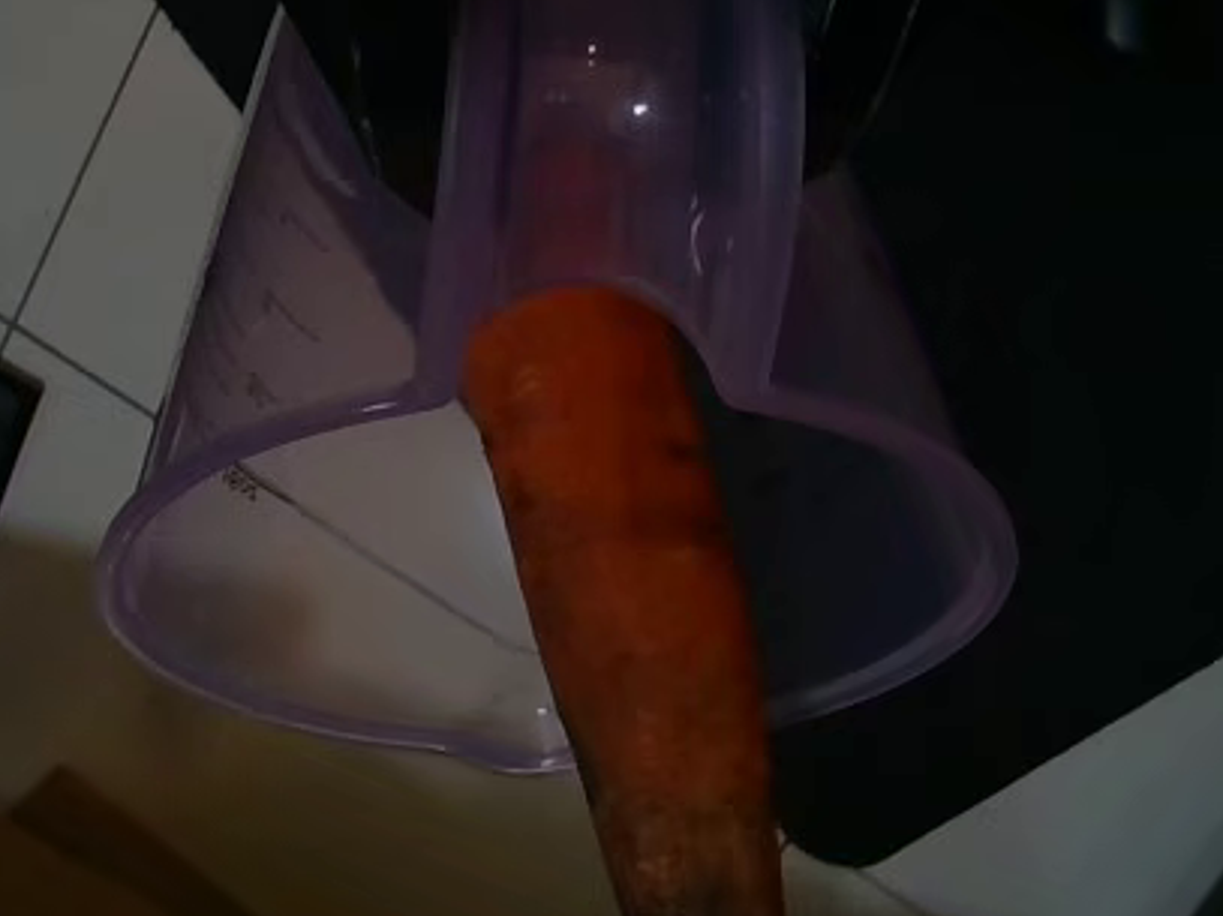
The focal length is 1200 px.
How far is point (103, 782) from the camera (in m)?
0.86
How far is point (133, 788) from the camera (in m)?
0.85
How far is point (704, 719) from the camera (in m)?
0.10
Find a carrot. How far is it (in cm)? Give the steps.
Pixel: (638, 596)
Endpoints: (554, 698), (754, 642)
Apparent span = √((754 − 554)² + (698 − 642)²) = 208 px
Actual span ≈ 1.8 cm
Distance = focal length × actual span / apparent span = 1200 × 1.8 / 208 = 10.4 cm
